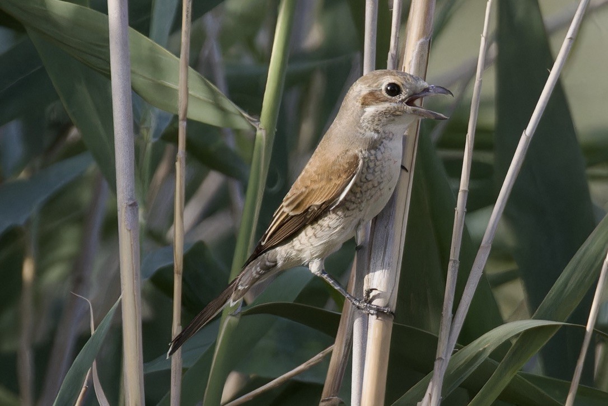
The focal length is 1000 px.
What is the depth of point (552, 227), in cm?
47.5
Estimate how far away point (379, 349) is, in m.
0.39
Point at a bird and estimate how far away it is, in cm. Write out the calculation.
Pixel: (335, 186)
Endpoints: (169, 354), (417, 77)
Size in the image = sqrt((417 - 169)^2 + (354 - 77)^2) = 372 px
True size ≈ 16.5 cm
Distance from the camera = focal length * true size / size in the image = 1000 * 16.5 / 372 = 44.4 cm
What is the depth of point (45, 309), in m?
0.64
